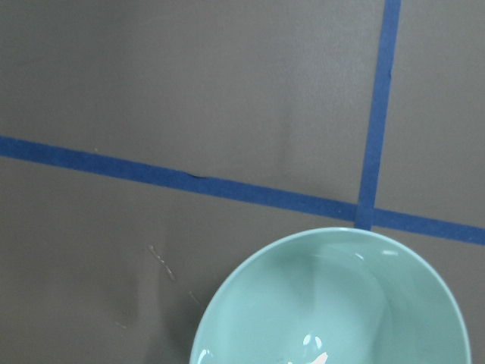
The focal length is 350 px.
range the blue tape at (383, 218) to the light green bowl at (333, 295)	0.049 m
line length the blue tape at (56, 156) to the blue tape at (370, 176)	0.161 m
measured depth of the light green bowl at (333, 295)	0.181 m
